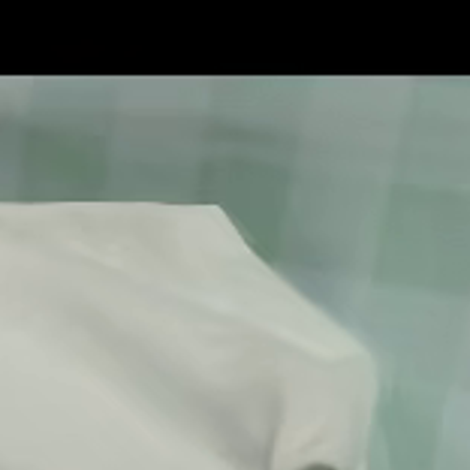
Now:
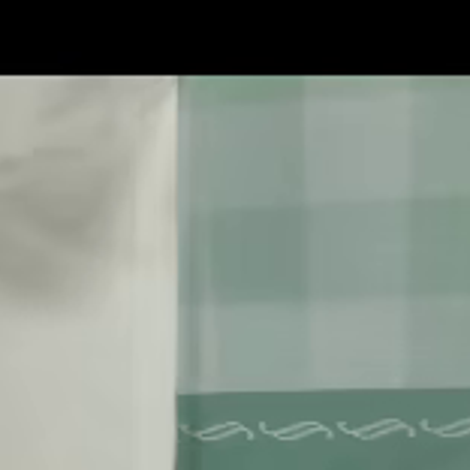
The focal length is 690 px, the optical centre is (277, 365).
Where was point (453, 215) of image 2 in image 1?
out of view
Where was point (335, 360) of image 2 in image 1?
out of view
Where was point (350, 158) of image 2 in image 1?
out of view
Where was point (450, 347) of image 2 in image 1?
out of view
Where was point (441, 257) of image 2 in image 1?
out of view
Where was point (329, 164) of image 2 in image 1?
out of view
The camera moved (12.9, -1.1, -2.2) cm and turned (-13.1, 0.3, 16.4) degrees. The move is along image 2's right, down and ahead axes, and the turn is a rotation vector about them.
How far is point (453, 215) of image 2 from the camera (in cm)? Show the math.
In image 1: out of view, so can't triangulate
Estimated depth ≈ 28.1 cm
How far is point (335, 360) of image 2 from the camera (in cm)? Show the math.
In image 1: out of view, so can't triangulate
Estimated depth ≈ 30.8 cm
